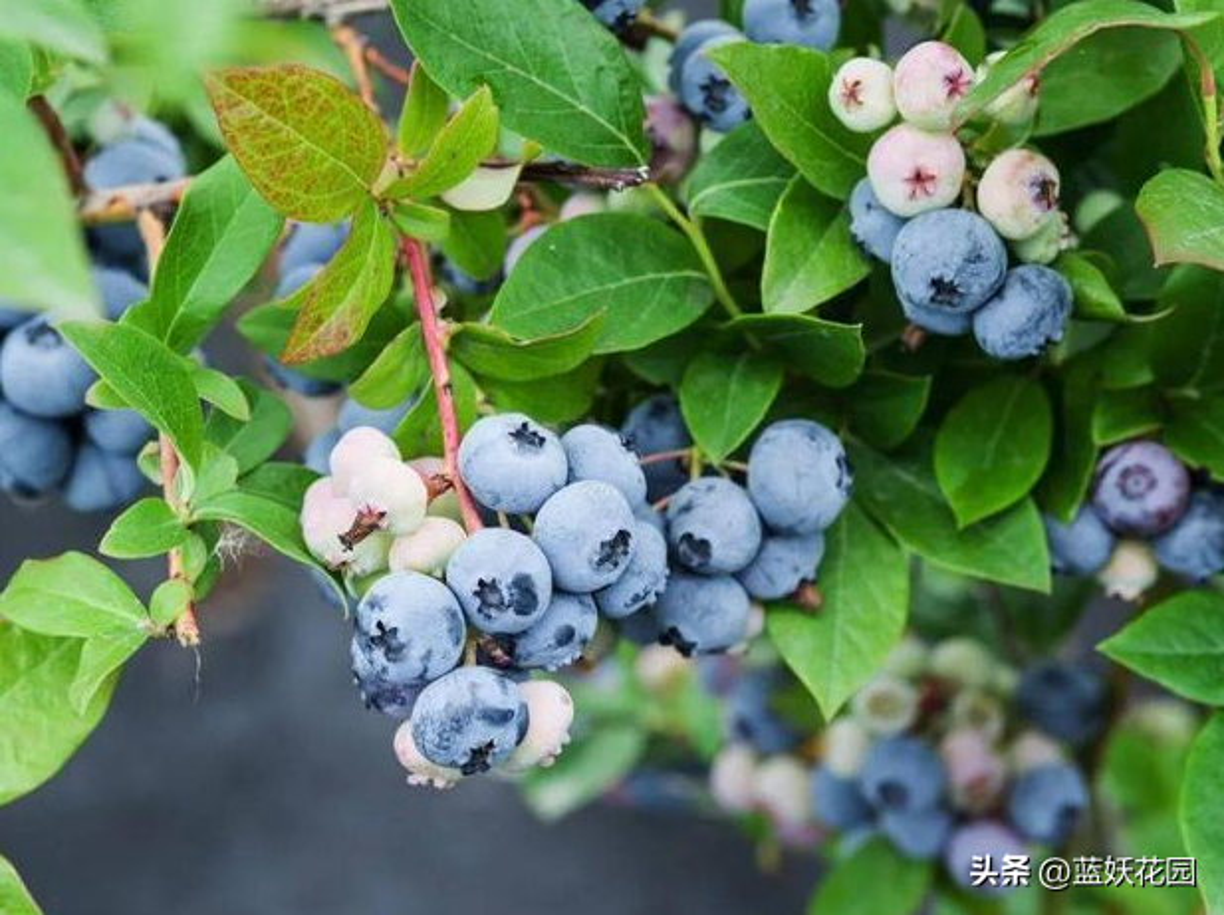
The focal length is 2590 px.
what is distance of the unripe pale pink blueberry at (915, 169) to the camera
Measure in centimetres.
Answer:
Around 35.4 centimetres
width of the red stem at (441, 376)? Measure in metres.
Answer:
Around 0.002 metres
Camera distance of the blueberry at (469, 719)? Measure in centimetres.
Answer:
Around 32.5 centimetres
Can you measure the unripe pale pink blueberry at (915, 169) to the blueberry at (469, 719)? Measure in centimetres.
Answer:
Around 9.8 centimetres
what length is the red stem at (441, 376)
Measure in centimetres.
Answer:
Around 4.1 centimetres
